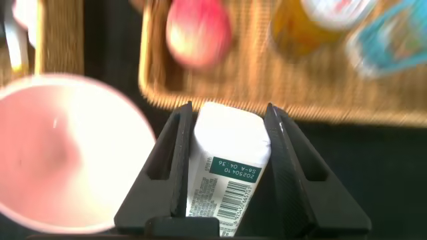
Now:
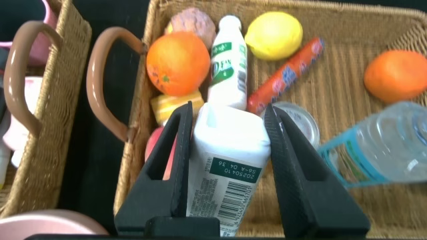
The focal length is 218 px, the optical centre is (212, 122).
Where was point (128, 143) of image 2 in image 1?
[147, 12]
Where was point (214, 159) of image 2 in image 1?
moved
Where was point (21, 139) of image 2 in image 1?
[31, 15]
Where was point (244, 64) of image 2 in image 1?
out of view
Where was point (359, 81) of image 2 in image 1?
out of view
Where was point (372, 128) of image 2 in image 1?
out of view
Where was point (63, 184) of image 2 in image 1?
[85, 68]
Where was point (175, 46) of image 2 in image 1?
out of view
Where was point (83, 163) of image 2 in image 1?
[101, 47]
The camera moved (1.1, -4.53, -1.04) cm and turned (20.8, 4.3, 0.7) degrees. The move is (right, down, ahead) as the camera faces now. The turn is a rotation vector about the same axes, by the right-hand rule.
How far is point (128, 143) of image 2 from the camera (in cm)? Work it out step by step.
In image 1: (147, 12)
Lens distortion: small
With the camera's turn undone = (147, 12) rotated by (-20.8, -4.3, -0.7) degrees = (136, 99)
Disparity in y = 99 - 143 = -44 px
Pixels from centre = 99 - 122 = -23 px
Depth = (focal length · move down - pixels from centre · move ahead) / disparity = (218 · (-4.53) - (-23) · (-1.04)) / (-44) = (-987.54 - 23.92) / (-44) = -1011.46 / (-44) = 23.0 cm
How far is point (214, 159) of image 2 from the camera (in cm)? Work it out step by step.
In image 1: it moved, so can't triangulate
Depth by eye ≈ 11.0 cm
